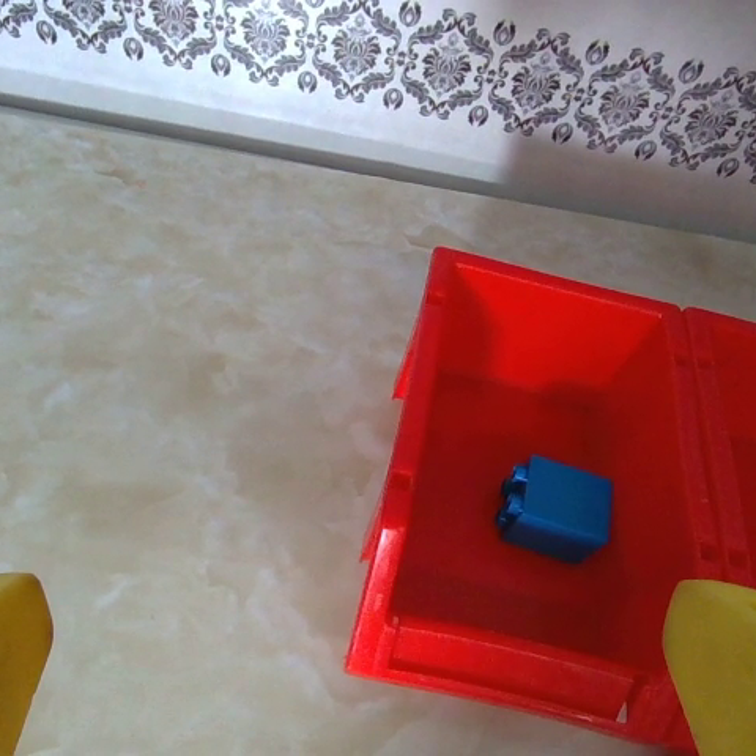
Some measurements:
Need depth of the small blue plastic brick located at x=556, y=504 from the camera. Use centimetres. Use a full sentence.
The camera is separated from the small blue plastic brick located at x=556, y=504 by 27.2 cm.
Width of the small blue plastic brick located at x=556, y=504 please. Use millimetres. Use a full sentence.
To fit around the small blue plastic brick located at x=556, y=504, the fingers should spread 47 mm.
